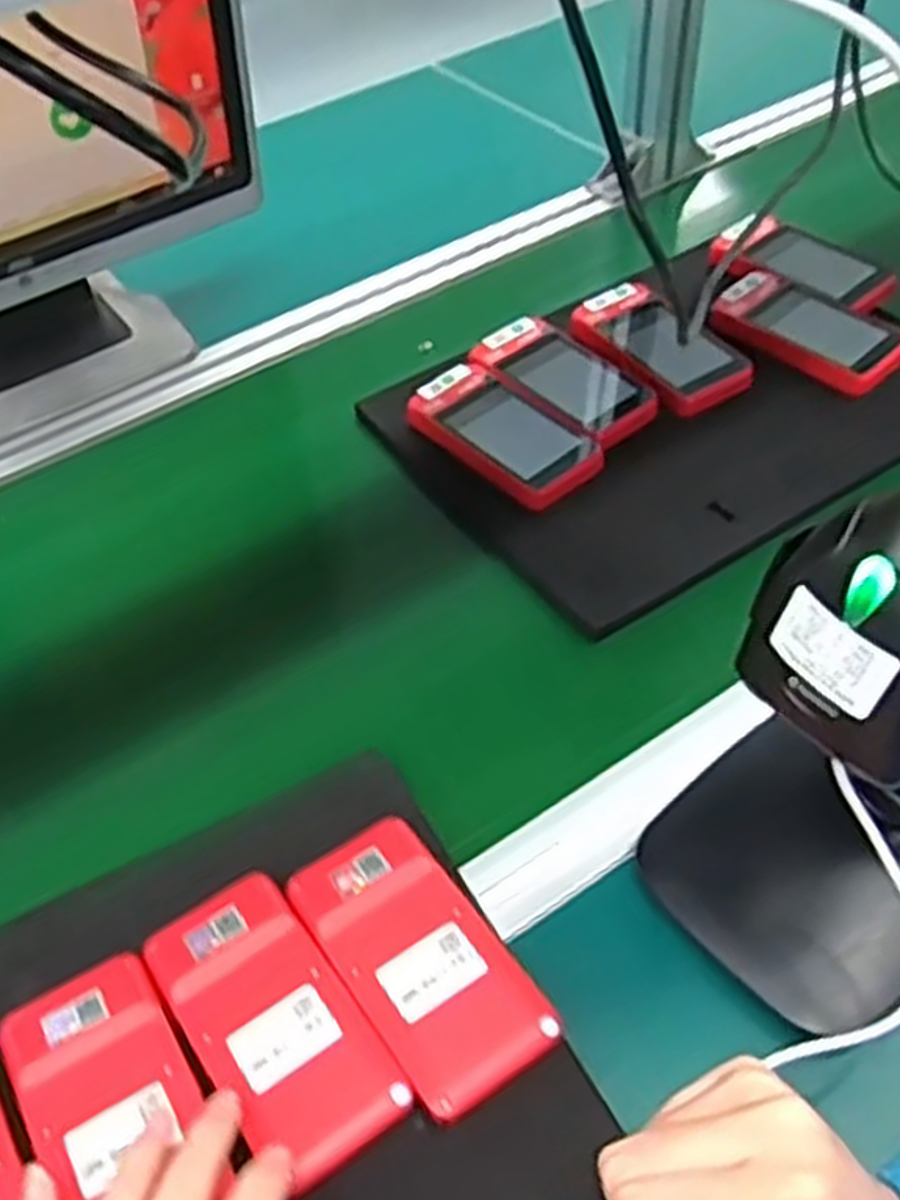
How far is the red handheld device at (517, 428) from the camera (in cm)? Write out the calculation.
Endpoints: (424, 384), (579, 487)
Real span ≈ 11.7 cm
Span in the image = √((579 - 424)² + (487 - 384)²) = 186 px
Focal length ≈ 1130 px
Distance from the camera = focal length × real span / span in the image = 1130 × 11.7 / 186 = 71.1 cm
